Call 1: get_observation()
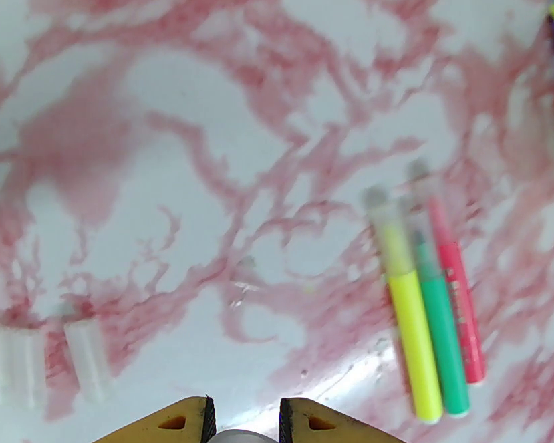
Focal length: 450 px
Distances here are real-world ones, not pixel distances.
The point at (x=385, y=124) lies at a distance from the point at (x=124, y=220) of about 137mm.
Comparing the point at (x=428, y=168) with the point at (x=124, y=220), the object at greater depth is the point at (x=428, y=168).
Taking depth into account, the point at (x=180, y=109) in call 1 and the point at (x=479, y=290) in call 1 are 198mm apart.
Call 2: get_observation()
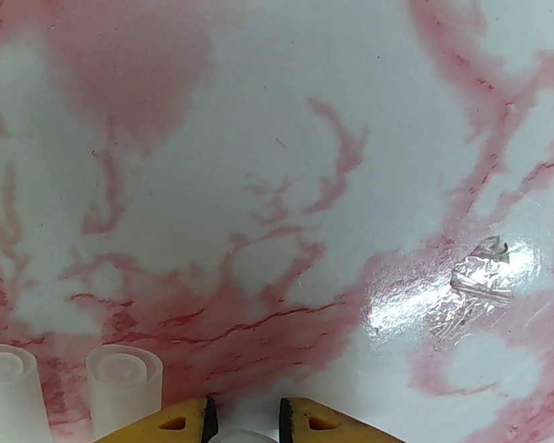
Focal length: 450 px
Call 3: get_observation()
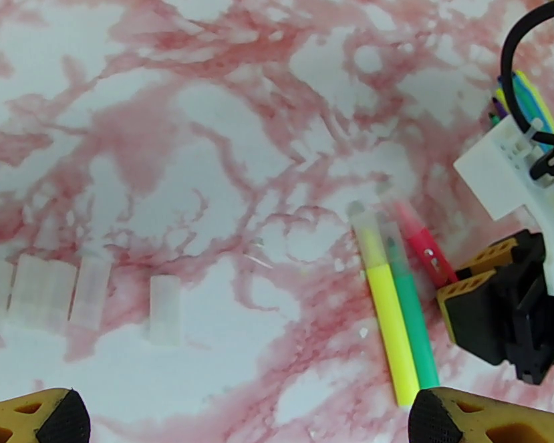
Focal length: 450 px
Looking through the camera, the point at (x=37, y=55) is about 231mm away.
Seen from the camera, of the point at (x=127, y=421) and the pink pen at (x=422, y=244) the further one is the pink pen at (x=422, y=244).
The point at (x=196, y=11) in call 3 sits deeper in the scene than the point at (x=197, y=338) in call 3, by 52mm.
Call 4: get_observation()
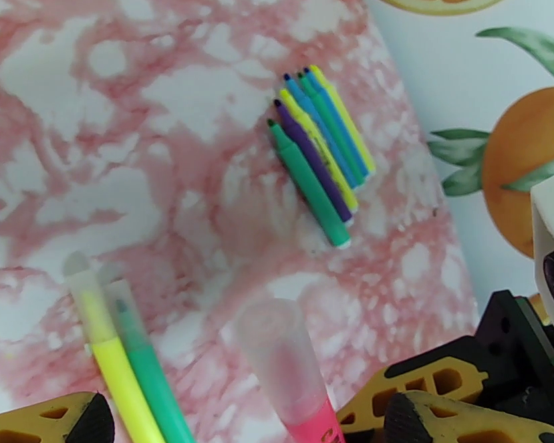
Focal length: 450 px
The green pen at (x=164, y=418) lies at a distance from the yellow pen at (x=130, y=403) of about 22mm.
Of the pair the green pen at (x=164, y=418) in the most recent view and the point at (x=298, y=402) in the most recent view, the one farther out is the green pen at (x=164, y=418) in the most recent view.
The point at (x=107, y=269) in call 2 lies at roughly 81mm from the camera.
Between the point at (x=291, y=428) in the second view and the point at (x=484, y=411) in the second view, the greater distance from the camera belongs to the point at (x=484, y=411) in the second view.
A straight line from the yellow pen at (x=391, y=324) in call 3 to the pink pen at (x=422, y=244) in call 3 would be 62mm long.
